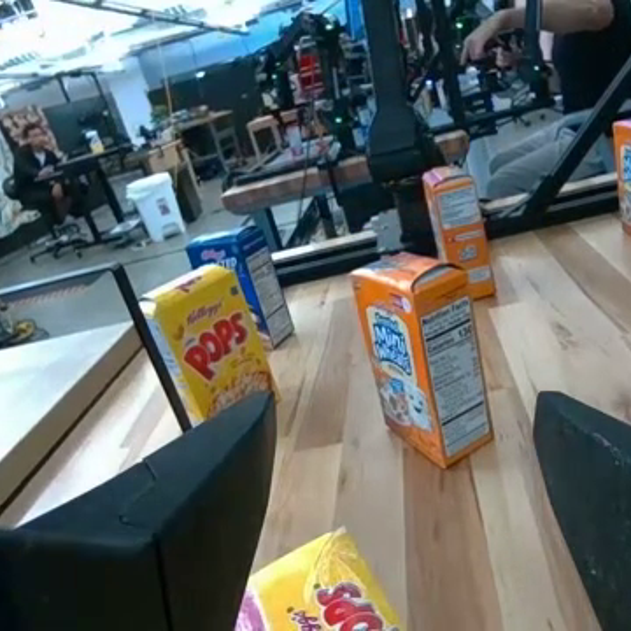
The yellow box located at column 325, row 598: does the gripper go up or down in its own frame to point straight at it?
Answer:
Down.
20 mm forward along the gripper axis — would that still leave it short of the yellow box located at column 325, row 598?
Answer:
No.
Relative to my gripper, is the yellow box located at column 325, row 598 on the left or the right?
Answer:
left
